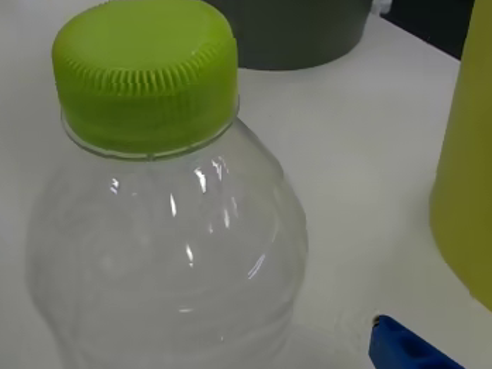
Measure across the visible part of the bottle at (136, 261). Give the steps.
Physical size ≈ 15.7 cm
Endpoints: (27, 247), (300, 284)
Apparent size = √((300 − 27)² + (284 − 247)²) = 275 px
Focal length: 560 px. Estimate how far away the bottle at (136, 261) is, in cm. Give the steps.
Depth = focal length × physical size ÷ apparent size = 560 × 15.7 ÷ 275 = 32.0 cm
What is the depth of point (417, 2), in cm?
202.7
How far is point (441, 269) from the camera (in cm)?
29.9
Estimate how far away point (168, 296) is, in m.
0.298
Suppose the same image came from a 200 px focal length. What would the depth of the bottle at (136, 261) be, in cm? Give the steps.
Depth = focal length × physical size ÷ apparent size = 200 × 15.7 ÷ 275 = 11.4 cm
